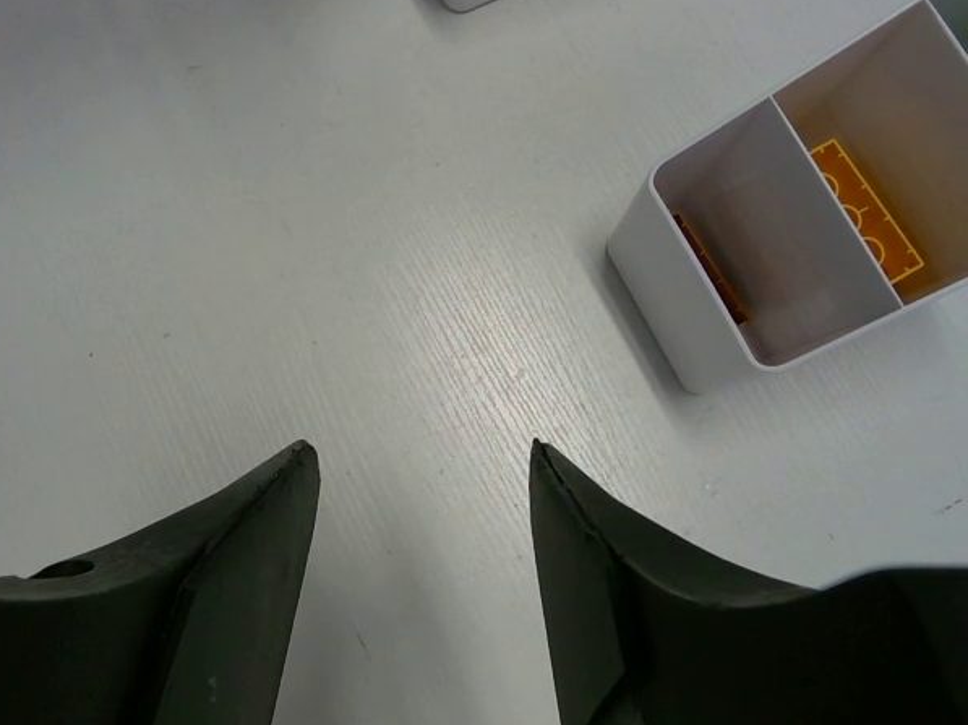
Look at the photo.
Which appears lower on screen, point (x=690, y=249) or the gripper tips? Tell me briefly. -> In the picture, the gripper tips appear lower than point (x=690, y=249).
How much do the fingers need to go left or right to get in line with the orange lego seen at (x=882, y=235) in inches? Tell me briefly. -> Best guess: 7.2 inches to the right.
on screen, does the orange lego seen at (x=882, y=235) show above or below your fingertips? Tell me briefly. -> In the picture, the orange lego seen at (x=882, y=235) is above the fingertips.
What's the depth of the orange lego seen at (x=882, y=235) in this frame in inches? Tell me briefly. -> Estimated at 10.1 inches.
